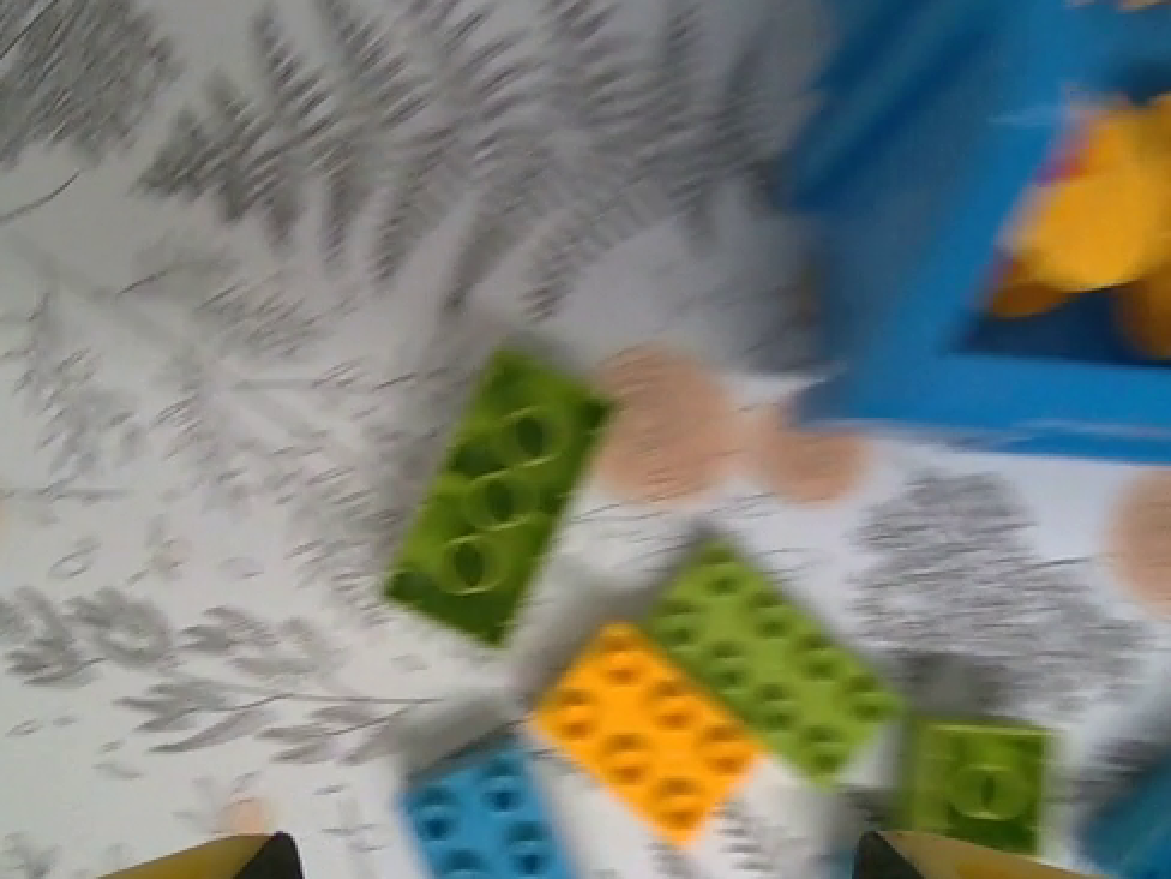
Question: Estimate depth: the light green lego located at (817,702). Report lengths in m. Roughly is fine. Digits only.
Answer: 0.23

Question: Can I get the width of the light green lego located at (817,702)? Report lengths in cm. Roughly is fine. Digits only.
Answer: 3

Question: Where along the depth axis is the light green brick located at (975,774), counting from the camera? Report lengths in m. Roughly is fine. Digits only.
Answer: 0.22

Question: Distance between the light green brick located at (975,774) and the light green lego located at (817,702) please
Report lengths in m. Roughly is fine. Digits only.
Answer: 0.04

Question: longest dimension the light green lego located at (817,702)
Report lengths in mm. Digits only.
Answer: 63

